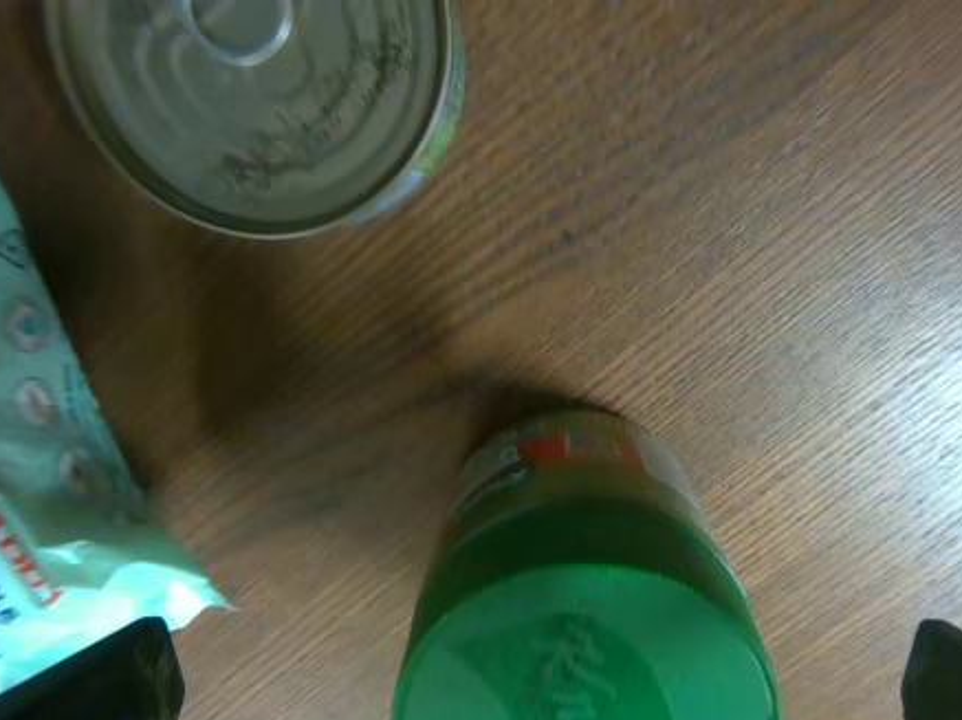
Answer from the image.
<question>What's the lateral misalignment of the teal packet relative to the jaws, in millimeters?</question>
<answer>Something like 106 millimeters to the left.</answer>
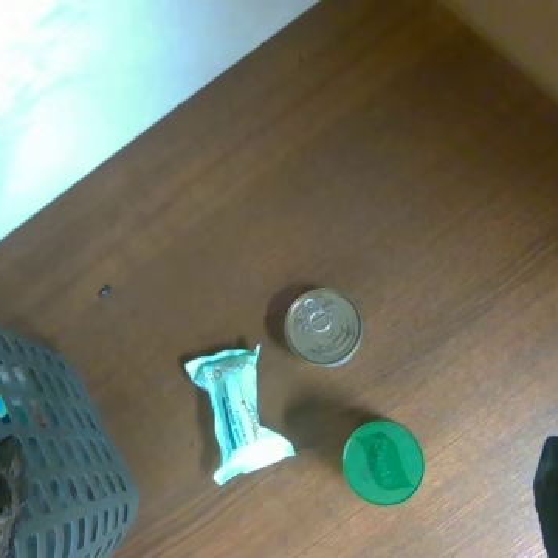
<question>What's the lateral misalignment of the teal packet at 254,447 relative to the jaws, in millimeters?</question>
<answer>Something like 28 millimeters to the left.</answer>
